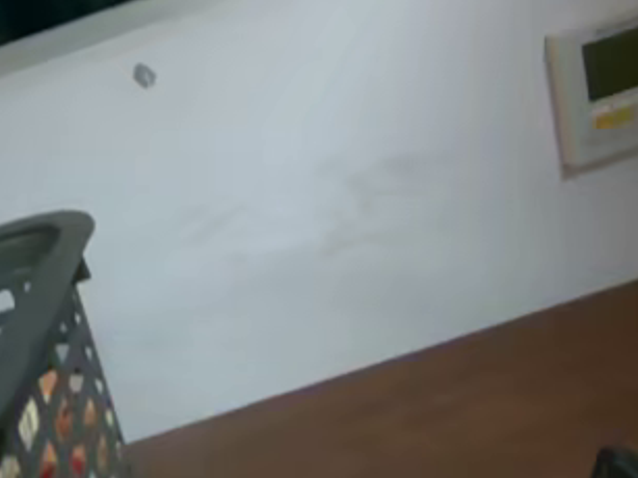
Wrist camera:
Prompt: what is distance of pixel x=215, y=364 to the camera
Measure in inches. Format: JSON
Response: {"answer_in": 25.6}

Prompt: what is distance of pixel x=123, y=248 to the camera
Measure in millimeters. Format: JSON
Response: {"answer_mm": 595}

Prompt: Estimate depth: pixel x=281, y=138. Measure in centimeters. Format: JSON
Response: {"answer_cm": 59.3}

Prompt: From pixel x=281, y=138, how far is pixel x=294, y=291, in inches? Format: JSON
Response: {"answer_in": 5.8}

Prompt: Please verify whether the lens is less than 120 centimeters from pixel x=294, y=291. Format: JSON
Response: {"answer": true}

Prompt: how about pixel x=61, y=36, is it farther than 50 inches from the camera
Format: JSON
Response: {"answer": false}

